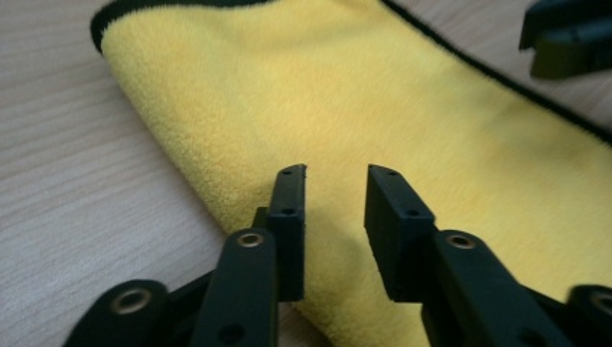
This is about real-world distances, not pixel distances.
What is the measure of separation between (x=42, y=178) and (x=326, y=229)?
0.350ft

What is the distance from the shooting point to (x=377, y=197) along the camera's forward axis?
0.088 metres

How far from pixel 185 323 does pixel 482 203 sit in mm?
143

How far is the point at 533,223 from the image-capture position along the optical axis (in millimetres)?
152

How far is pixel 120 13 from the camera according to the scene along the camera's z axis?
0.349 feet

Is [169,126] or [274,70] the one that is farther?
[274,70]

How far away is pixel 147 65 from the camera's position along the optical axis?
10.4cm

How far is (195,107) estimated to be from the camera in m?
0.117

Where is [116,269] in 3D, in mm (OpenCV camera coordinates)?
(-64, 32, 105)

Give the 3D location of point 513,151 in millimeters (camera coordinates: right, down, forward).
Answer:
(119, -13, 179)

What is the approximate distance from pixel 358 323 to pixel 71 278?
0.092 meters

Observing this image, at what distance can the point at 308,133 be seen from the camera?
14.1 cm

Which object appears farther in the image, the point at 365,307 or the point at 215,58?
the point at 215,58

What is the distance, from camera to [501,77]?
0.218 m

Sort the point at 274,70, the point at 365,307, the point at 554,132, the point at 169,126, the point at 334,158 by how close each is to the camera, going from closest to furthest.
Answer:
1. the point at 365,307
2. the point at 169,126
3. the point at 334,158
4. the point at 274,70
5. the point at 554,132

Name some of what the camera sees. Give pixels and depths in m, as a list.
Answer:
- cloth [376,109]: 0.167 m

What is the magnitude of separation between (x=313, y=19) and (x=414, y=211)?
157 mm

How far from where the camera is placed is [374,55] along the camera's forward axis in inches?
7.48
